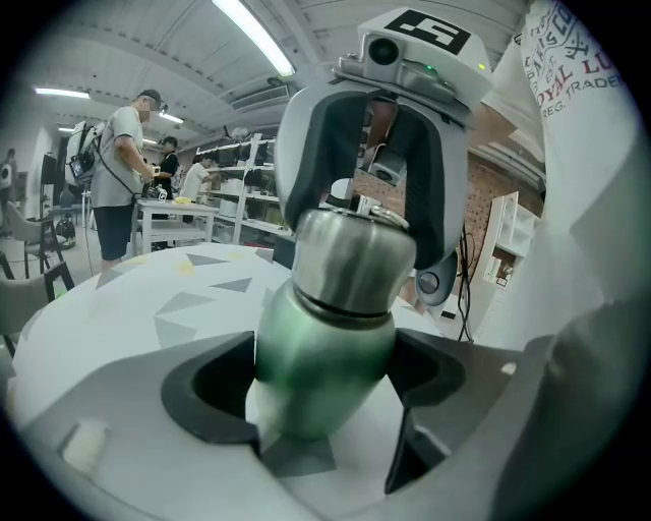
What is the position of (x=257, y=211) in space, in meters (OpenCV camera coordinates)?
(-1.144, -0.820, 2.578)

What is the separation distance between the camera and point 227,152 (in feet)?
7.34

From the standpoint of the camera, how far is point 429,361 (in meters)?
0.09

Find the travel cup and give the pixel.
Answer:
(315, 350)

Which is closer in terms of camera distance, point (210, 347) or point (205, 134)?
point (210, 347)

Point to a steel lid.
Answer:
(350, 254)

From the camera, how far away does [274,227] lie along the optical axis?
2122 mm

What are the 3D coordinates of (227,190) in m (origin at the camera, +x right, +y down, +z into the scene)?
(-1.604, -1.124, 2.254)

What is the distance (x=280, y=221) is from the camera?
89.85 inches

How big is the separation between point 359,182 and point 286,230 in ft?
4.37

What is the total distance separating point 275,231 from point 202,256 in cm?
183.7

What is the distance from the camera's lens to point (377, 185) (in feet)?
6.88

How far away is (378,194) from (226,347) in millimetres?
2432

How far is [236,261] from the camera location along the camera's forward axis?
1.093ft

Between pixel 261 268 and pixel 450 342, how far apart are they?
0.34 m

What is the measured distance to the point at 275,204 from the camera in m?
2.31

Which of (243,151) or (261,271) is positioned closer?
(261,271)

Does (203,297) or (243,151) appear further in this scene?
(243,151)

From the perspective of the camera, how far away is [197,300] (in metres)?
0.17
